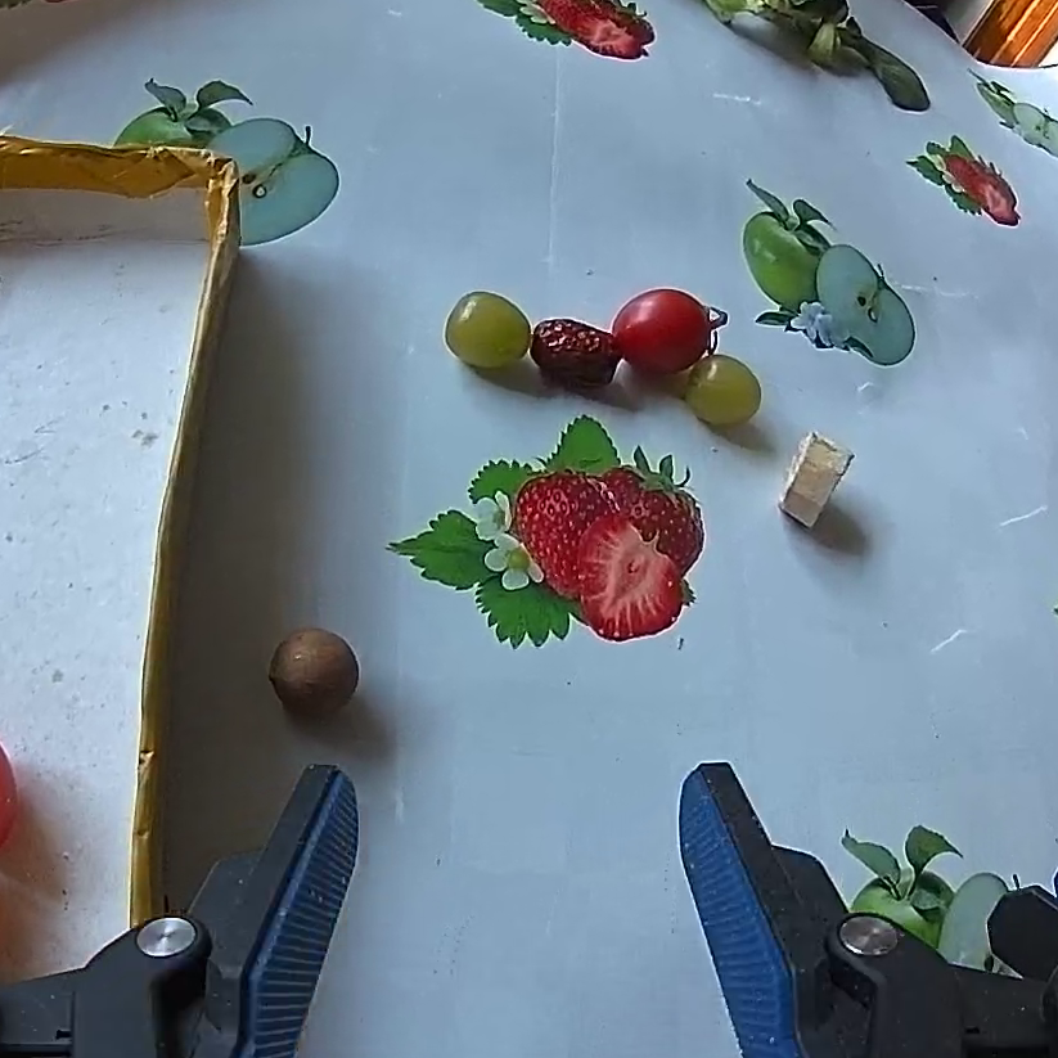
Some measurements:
If the picture were rotated 90 degrees clockwise, would the date appear below or above the brown nut located at column 314, row 672?
below
If the date slides left in the image, does the sideways gap between it and the brown nut located at column 314, row 672 get smaller?
yes
